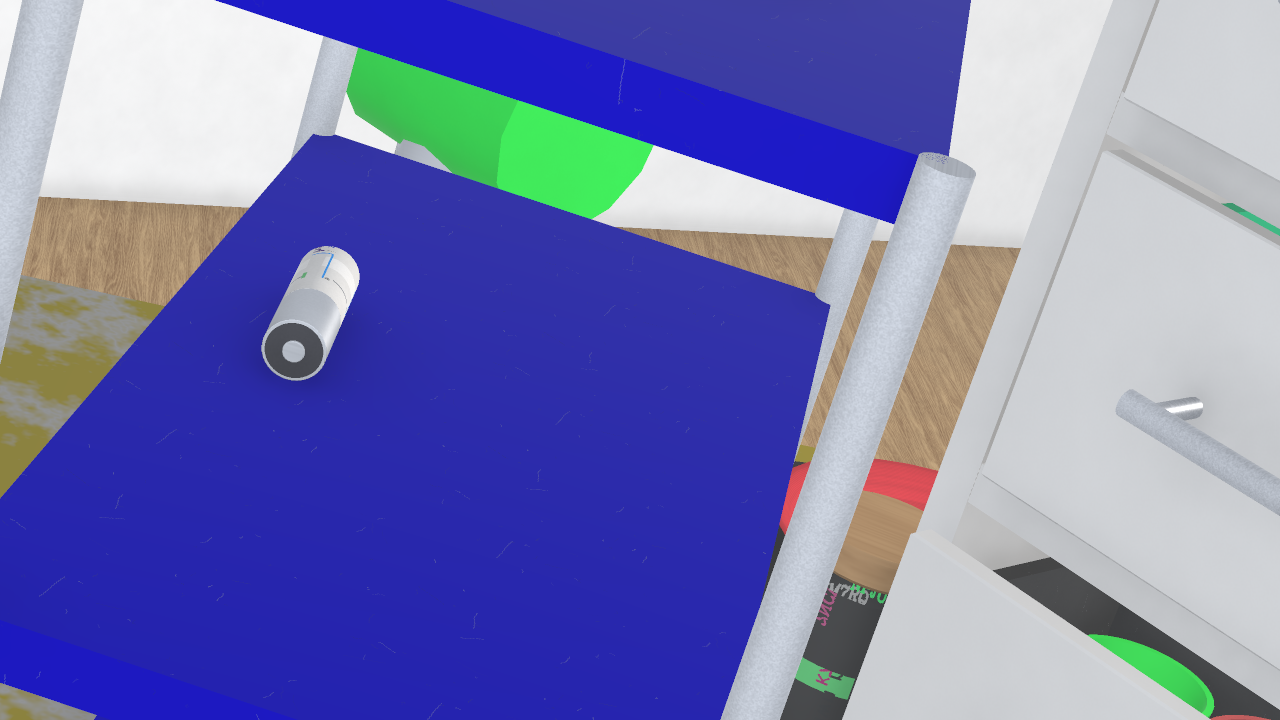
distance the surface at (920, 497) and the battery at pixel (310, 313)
63.2 cm

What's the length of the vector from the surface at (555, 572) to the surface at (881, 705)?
29.6 cm

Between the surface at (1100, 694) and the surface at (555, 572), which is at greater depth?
the surface at (1100, 694)

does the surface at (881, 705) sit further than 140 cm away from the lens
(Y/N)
N

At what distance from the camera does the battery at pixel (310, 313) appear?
95.0 cm

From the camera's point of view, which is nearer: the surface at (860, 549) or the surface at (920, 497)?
the surface at (860, 549)

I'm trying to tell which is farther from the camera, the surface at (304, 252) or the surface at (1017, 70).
the surface at (1017, 70)

